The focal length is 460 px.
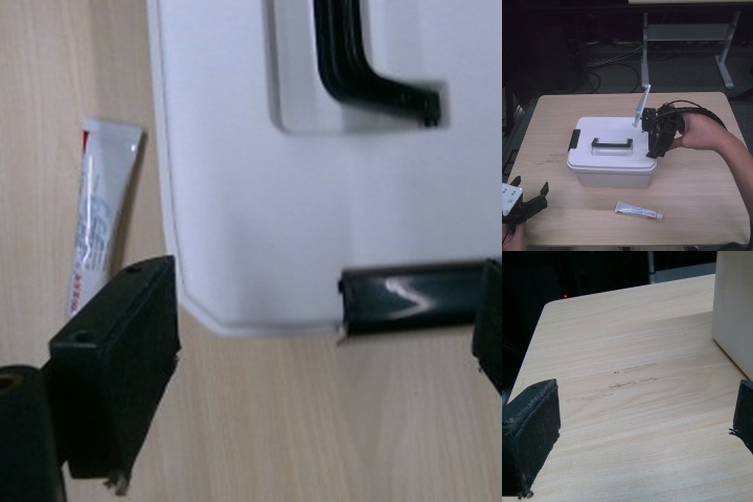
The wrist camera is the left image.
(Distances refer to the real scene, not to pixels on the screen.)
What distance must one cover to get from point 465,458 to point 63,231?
0.302 meters

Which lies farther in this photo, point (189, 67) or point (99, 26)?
point (99, 26)

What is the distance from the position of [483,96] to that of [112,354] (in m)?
0.143

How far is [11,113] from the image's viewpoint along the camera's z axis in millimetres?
281

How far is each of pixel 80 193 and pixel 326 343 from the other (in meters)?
0.179

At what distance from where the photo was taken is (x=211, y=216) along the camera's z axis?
14.4cm

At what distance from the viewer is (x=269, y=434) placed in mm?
292

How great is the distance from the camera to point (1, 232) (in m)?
0.282

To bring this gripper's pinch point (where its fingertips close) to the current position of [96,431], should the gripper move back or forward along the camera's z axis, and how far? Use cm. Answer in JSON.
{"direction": "back", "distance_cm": 4.0}

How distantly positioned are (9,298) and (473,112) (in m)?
0.269

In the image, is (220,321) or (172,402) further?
(172,402)

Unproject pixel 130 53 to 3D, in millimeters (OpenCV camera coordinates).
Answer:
(-73, -121, 283)

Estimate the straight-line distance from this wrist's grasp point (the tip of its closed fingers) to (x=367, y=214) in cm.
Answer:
4.5

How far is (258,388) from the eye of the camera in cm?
29.1

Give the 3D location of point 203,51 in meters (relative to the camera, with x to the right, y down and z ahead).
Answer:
(-0.015, -0.063, 0.144)

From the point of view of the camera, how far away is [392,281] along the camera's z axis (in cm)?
14.6

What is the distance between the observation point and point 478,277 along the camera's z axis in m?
0.148

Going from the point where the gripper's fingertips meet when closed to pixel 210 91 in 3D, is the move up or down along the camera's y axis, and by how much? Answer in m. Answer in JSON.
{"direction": "up", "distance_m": 0.057}

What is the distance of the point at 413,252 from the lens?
0.482 ft

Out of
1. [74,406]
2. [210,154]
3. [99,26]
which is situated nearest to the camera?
[74,406]

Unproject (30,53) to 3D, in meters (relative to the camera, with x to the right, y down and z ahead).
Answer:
(-0.132, -0.119, 0.281)

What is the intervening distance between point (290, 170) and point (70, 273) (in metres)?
0.189

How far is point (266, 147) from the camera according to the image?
0.145 meters

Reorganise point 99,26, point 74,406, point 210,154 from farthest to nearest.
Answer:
1. point 99,26
2. point 210,154
3. point 74,406

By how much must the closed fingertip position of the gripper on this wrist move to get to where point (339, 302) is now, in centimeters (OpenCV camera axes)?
(1.2, 1.0, 3.5)

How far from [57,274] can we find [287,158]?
0.195 meters

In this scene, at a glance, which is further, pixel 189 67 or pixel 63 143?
pixel 63 143
